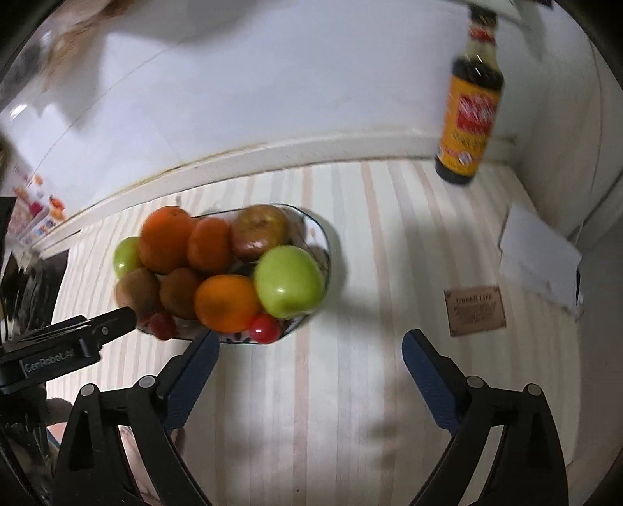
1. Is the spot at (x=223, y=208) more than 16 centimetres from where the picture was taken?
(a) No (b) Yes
b
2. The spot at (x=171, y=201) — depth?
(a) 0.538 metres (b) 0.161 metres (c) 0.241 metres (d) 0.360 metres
d
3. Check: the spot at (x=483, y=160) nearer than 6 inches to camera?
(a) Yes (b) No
b
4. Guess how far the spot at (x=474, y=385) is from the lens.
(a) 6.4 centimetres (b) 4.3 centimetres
a
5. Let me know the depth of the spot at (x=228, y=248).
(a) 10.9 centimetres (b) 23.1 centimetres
b
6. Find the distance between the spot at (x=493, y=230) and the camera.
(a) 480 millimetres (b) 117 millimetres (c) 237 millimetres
c
